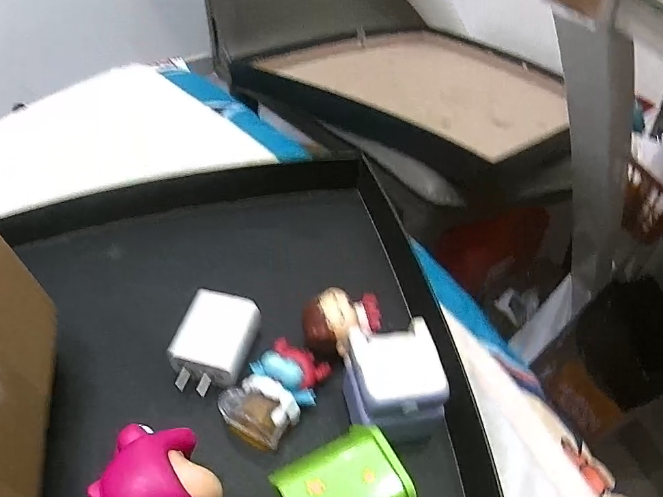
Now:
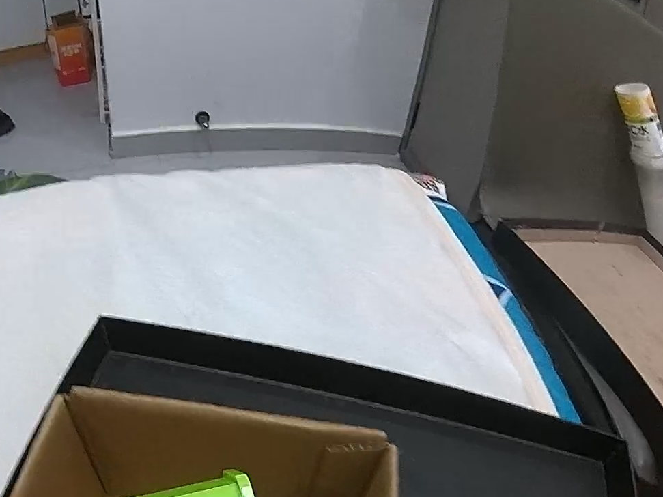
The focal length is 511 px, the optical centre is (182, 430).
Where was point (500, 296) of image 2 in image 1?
[223, 113]
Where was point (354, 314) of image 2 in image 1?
[78, 178]
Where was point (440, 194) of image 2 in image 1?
[178, 66]
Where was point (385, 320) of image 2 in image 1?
[106, 170]
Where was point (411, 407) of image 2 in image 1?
[124, 217]
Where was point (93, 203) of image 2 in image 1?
out of view
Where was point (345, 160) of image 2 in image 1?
hidden
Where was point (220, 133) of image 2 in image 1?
hidden
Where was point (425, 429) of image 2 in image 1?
[144, 229]
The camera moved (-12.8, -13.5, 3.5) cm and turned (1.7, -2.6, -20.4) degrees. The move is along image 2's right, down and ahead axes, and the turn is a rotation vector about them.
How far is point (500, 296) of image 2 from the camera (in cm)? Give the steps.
In image 1: (223, 113)
Lens distortion: too large to triangulate
Depth by eye ≈ 38.7 cm
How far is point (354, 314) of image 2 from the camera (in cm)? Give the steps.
In image 1: (78, 178)
Lens distortion: too large to triangulate
Depth by eye ≈ 37.9 cm
